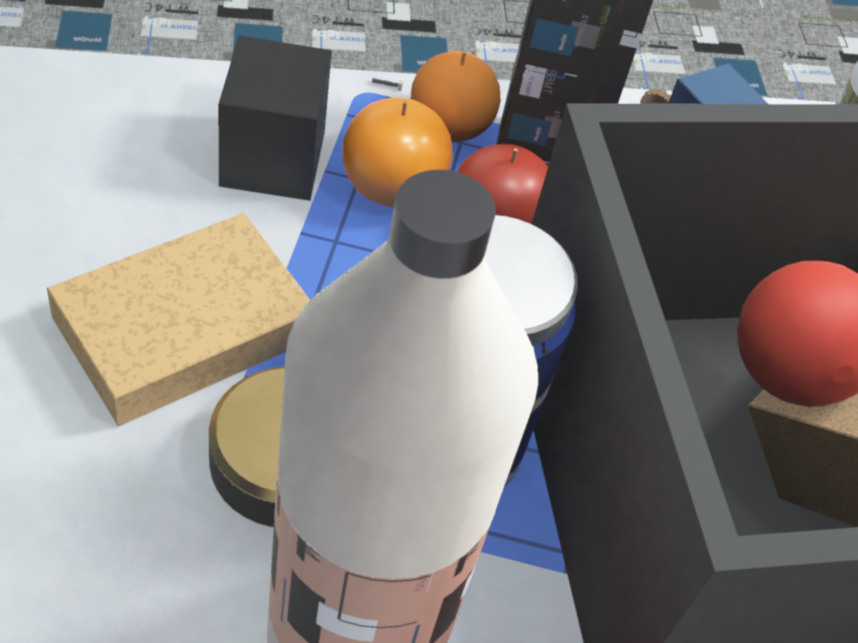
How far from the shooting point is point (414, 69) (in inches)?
74.36

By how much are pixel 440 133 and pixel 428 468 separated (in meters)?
0.395

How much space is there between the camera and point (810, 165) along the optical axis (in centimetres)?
64.8

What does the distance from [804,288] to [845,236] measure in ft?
0.470

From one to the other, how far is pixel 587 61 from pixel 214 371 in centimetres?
28.5

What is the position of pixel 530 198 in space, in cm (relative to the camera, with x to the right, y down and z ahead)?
(6.2, -7.5, 72.3)

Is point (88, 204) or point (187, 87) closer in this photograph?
point (88, 204)

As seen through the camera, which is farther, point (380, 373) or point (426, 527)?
point (426, 527)

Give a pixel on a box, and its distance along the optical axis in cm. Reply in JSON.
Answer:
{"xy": [273, 117], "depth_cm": 71.7}

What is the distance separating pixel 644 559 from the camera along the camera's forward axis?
518mm

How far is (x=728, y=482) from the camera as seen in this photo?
675 millimetres

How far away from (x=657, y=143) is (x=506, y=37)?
4.615 feet

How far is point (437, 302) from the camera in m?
0.361

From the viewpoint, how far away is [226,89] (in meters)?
0.720

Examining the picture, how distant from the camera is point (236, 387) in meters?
0.632

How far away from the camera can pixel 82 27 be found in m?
1.845

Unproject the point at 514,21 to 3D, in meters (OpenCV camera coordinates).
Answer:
(0.144, -0.505, 1.999)

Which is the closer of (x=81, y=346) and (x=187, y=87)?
(x=81, y=346)
